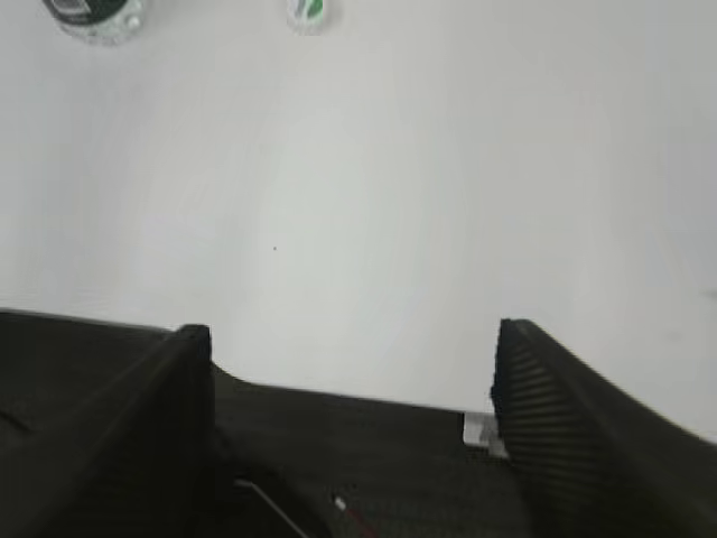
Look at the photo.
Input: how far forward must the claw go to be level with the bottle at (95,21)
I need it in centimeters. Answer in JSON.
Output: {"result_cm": 28.9}
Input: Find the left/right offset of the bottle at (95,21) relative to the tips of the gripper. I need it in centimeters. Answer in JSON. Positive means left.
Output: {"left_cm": 16.1}
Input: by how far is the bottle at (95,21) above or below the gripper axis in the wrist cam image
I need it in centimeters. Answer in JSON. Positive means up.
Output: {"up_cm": 5.8}
